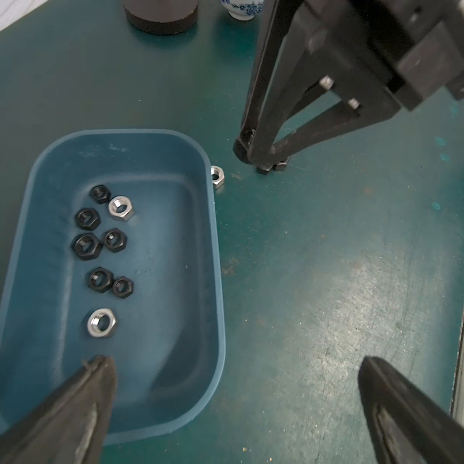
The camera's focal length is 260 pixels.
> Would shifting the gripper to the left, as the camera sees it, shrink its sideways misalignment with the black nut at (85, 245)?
yes
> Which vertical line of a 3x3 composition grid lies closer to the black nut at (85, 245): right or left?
left
